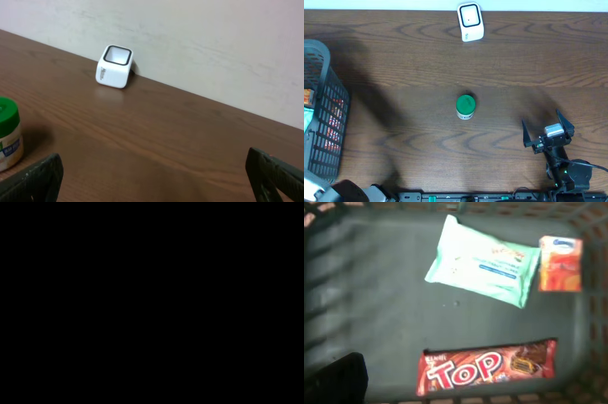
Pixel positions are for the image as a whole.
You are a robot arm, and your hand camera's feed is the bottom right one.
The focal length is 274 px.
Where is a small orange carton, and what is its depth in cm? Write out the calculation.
Position in the image: (560, 262)
Edge pixels: (560, 291), (562, 237)
Span in pixels = √((562 - 560)² + (291 - 237)²) = 54 px
Real span ≈ 7.1 cm
Depth = focal length · real span / span in pixels = 274 · 7.1 / 54 = 36.0 cm
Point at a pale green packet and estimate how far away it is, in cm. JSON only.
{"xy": [485, 271], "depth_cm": 34.3}
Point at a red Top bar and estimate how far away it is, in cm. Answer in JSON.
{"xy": [489, 366], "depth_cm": 33.9}
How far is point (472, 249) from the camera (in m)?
0.34
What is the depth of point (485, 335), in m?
0.35
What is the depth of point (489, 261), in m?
0.34
